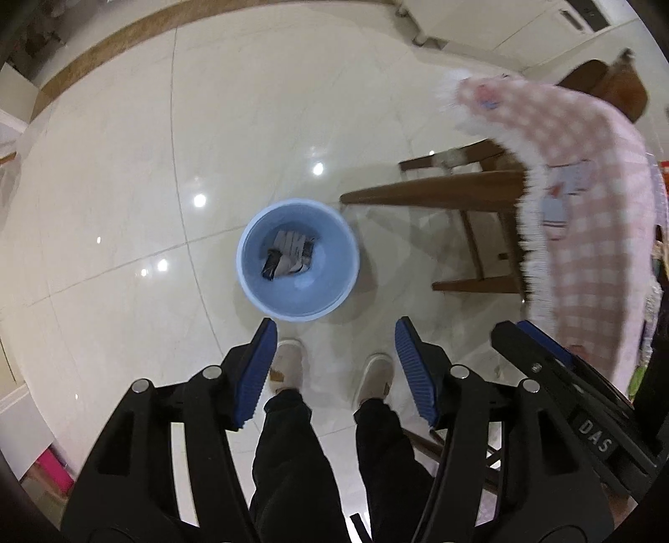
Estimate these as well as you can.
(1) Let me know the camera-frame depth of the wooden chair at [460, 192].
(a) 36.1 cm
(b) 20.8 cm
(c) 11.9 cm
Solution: a
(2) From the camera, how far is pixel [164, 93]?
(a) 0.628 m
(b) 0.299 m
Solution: a
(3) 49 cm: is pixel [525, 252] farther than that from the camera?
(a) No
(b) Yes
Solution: a
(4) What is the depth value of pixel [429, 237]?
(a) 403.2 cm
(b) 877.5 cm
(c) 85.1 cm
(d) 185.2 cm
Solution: c
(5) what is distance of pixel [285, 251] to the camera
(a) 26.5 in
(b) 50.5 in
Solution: a
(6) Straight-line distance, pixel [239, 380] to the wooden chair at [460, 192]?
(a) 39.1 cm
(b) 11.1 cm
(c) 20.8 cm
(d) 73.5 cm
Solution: a
